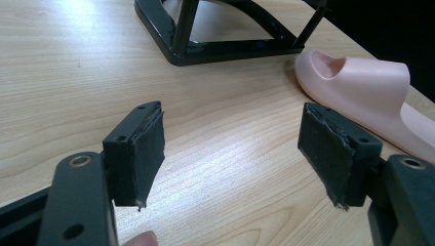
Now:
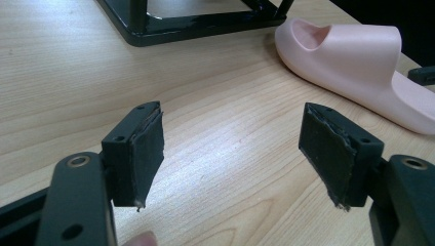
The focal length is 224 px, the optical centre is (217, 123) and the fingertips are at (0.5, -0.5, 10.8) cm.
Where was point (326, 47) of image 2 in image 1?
[341, 77]
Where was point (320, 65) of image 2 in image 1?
[335, 92]
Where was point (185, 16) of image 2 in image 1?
[218, 41]
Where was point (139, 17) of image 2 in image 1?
[181, 41]
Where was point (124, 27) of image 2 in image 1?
[167, 48]
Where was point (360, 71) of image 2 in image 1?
[372, 100]
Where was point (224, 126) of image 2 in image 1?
[250, 141]
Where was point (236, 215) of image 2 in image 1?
[261, 218]
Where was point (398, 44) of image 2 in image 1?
[407, 79]
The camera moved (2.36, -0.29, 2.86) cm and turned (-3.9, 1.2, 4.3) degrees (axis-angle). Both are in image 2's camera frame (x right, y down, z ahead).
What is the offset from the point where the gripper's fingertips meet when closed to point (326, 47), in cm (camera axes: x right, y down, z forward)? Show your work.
Same point in image 1: (341, 77)
Lens distortion: small
With the camera's turn undone = (341, 77) rotated by (3.9, -1.2, -4.3) degrees = (333, 52)
Shift in x = 333 - 326 = 7 px, too small to triangulate
Estimated depth ≈ 25.7 cm
Right of the camera ≈ 12.7 cm
Down from the camera ≈ -8.8 cm
Offset = (right, down, depth) - fingertips = (12.7, -8.8, 25.7) - (0.5, -0.5, 10.8) = (12.2, -8.3, 14.9) cm
Would the fingertips close on that exact spot? no
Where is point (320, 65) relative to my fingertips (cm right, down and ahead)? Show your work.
Same point in image 1: (335, 92)
Lens distortion: small
With the camera's turn undone = (335, 92) rotated by (3.9, -1.2, -4.3) degrees = (327, 68)
Shift in x = 327 - 320 = 7 px, too small to triangulate
Estimated depth ≈ 26.6 cm
Right of the camera = (x - centre x) * depth / focal length = (320 - 217) * 26.6 / 224 = 12.2 cm
Down from the camera = (y - centre y) * depth / focal length = (65 - 123) * 26.6 / 224 = -6.9 cm
Offset = (right, down, depth) - fingertips = (12.2, -6.9, 26.6) - (0.5, -0.5, 10.8) = (11.7, -6.4, 15.8) cm
Would the fingertips close on that exact spot? no
